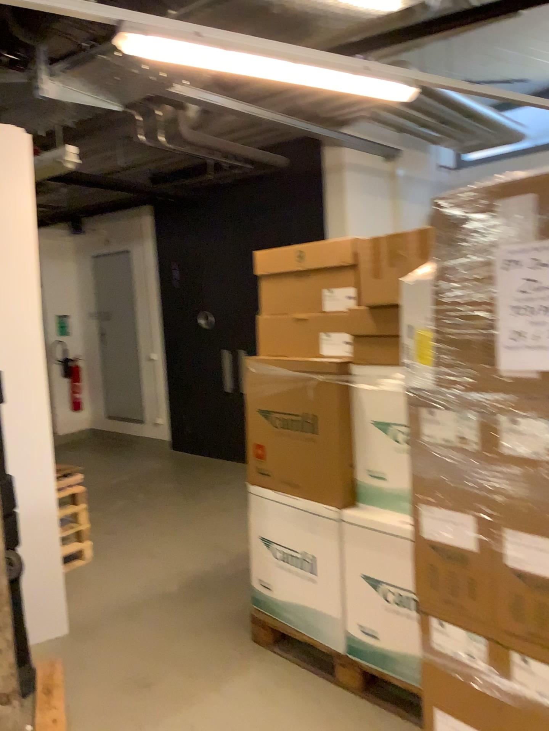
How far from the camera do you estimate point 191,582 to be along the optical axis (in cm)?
359

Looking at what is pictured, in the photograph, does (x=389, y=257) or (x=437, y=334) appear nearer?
(x=437, y=334)

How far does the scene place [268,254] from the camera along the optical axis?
287 cm

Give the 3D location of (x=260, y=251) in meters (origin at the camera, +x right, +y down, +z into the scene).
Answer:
(-0.06, -0.51, 2.90)

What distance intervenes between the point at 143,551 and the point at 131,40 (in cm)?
308

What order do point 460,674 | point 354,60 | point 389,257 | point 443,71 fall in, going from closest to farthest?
point 460,674 < point 389,257 < point 354,60 < point 443,71

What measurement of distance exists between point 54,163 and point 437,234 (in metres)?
3.23

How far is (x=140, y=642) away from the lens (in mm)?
2975

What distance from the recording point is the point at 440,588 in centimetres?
173

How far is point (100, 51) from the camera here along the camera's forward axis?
2867 millimetres

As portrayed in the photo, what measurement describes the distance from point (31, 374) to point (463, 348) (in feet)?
7.13

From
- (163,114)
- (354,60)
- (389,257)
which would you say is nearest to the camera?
(389,257)

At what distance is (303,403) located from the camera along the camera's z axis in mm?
2643

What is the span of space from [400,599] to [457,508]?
852mm

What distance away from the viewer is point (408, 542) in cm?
218

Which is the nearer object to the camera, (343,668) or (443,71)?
(343,668)

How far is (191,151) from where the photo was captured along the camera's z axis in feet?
15.8

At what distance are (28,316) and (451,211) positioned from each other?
7.19ft

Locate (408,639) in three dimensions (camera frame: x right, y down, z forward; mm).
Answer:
(519, 1081, 2326)

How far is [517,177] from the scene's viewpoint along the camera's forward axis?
1.45 m

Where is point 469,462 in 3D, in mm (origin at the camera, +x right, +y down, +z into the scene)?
(513, 276, 1596)

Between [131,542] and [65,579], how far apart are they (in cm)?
59

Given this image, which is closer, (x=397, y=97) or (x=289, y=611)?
(x=289, y=611)
